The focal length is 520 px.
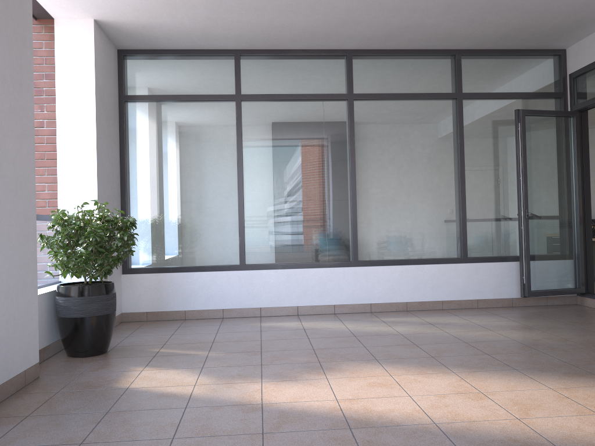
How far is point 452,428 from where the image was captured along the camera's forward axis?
7.63 feet

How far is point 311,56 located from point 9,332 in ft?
13.4

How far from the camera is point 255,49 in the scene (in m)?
5.61

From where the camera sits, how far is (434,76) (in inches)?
228

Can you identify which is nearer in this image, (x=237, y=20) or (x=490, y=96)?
(x=237, y=20)

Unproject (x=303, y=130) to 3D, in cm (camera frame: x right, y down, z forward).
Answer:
(6, -101, 566)

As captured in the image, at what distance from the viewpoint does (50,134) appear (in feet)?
15.3

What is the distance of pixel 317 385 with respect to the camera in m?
3.03

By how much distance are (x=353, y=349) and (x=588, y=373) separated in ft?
5.11

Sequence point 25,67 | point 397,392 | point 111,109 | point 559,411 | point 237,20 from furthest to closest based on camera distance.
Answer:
point 111,109 > point 237,20 > point 25,67 > point 397,392 > point 559,411

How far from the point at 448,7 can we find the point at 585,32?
1770mm

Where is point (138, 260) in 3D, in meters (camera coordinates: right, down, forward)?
(-1.70, 0.40, 5.50)

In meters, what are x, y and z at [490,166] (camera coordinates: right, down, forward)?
(2.18, -0.63, 5.81)

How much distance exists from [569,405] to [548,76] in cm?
444

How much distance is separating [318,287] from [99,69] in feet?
10.1

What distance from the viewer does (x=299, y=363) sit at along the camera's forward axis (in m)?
3.53

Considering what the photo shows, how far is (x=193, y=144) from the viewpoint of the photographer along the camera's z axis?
5568 millimetres

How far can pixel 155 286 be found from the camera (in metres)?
5.45

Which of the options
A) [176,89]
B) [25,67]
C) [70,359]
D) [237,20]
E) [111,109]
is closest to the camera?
[25,67]

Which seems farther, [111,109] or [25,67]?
[111,109]

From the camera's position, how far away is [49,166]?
4.66 m

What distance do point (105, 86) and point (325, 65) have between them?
232 centimetres

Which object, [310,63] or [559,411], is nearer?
[559,411]
